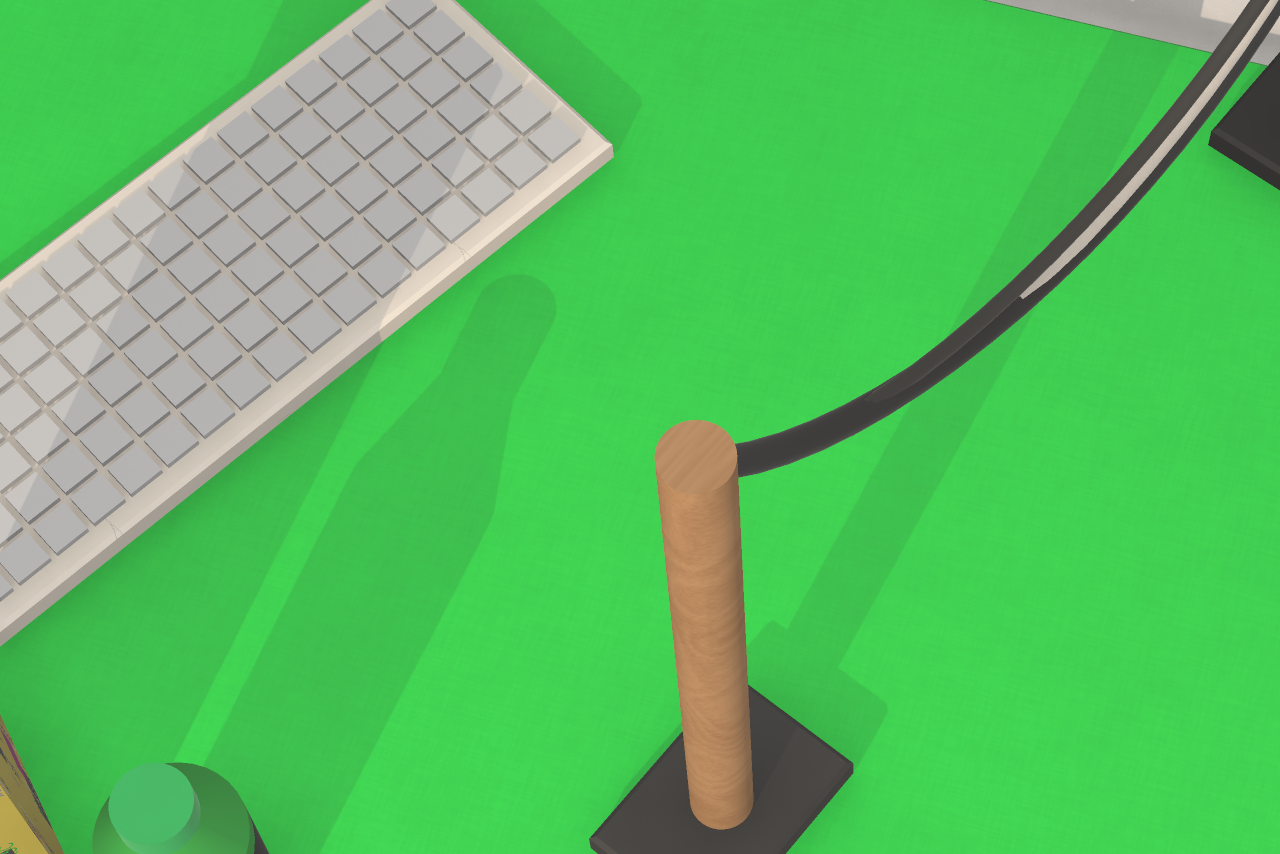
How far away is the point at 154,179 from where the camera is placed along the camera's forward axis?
127.6 cm

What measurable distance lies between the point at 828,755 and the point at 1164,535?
16.8 centimetres

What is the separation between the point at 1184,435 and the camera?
121.6 centimetres

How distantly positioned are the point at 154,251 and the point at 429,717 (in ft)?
0.78

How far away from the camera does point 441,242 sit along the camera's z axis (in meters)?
1.25

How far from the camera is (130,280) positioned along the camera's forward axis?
1.25 metres

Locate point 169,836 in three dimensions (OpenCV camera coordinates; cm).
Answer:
(-16.3, 14.2, 103.5)

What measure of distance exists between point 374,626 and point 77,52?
31.4 centimetres

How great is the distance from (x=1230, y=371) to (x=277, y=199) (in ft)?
1.33

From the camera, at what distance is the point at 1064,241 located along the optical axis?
1.06 metres

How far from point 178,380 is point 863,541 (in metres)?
0.29

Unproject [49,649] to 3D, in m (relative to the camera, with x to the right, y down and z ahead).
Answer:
(-0.237, 0.089, 1.198)

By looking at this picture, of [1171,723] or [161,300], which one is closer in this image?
[1171,723]

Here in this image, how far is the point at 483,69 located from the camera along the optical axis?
1296mm

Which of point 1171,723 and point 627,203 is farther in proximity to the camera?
point 627,203

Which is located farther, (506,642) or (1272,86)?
(1272,86)

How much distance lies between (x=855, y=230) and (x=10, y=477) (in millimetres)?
366

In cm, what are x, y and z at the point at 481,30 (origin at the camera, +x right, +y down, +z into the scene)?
(-6.9, -17.3, 130.5)

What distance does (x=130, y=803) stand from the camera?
3.417 feet

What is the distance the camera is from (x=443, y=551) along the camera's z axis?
120.9cm

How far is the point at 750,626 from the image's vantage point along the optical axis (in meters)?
1.19
